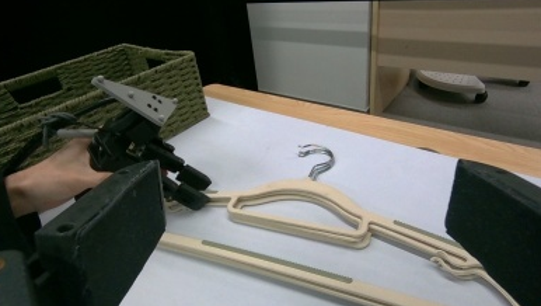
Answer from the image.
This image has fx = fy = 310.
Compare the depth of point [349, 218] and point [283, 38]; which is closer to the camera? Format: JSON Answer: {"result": "point [349, 218]"}
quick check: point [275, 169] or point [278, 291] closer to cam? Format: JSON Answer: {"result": "point [278, 291]"}
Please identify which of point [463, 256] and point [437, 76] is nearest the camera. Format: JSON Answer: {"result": "point [463, 256]"}
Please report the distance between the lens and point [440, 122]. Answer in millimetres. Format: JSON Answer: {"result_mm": 1560}
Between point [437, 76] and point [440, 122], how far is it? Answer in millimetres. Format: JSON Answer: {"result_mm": 373}
